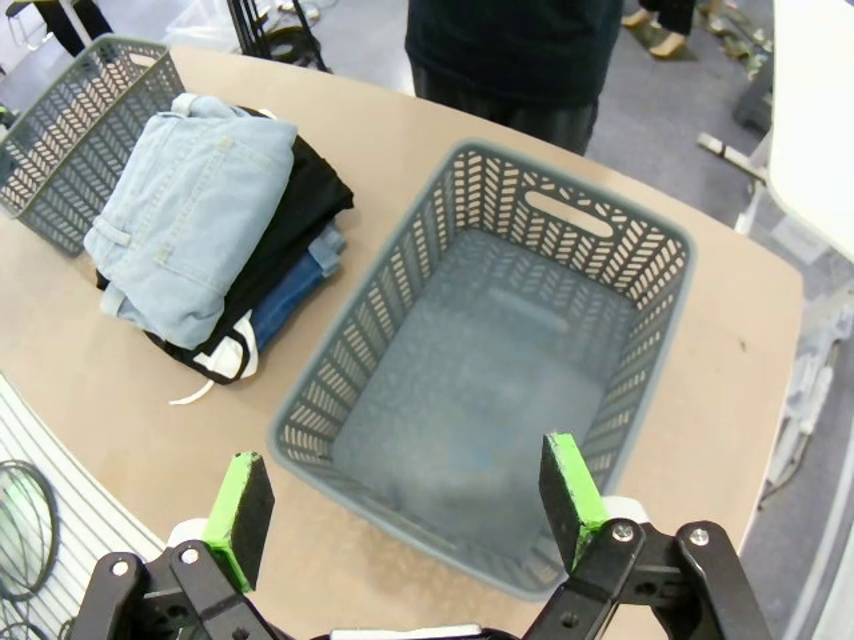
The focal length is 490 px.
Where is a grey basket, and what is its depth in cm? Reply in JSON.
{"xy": [502, 326], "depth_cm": 46.0}
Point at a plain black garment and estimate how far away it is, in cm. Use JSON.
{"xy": [517, 52], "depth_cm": 58.3}
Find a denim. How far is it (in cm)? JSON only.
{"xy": [184, 219], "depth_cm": 39.0}
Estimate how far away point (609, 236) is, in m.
0.404
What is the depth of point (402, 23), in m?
1.986
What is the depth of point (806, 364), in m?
1.218
